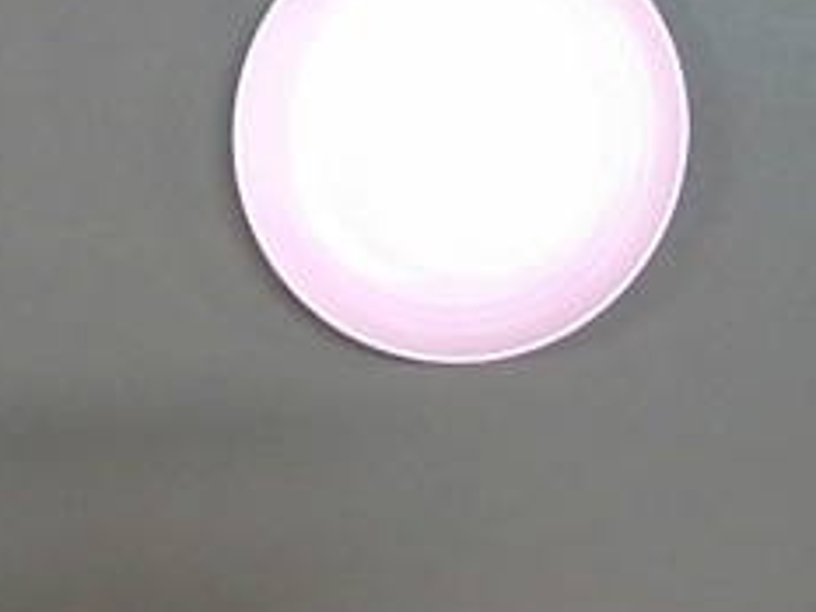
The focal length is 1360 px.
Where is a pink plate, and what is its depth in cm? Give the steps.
Location: (460, 127)
Edge pixels: (232, 131), (688, 131)
Size in the image = 688 - 232 = 456 px
True size ≈ 19.8 cm
Distance from the camera = focal length · true size / size in the image = 1360 · 19.8 / 456 = 59.1 cm
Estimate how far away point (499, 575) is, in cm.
65.0
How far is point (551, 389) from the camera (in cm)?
63.1
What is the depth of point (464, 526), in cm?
64.5
